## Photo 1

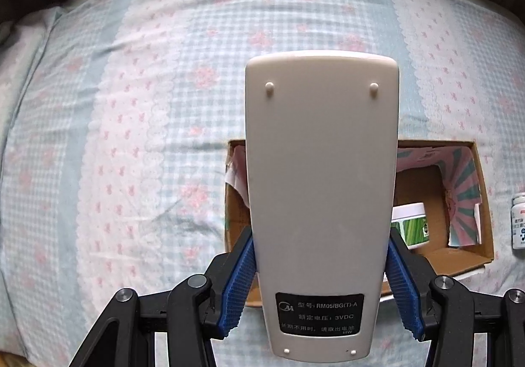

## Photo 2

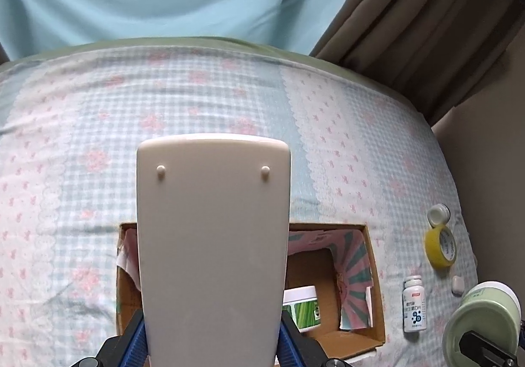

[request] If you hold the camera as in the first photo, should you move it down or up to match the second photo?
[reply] up
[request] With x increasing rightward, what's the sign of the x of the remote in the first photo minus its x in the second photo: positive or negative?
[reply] positive
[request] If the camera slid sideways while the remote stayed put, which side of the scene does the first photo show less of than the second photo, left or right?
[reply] right
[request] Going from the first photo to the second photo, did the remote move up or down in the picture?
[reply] down
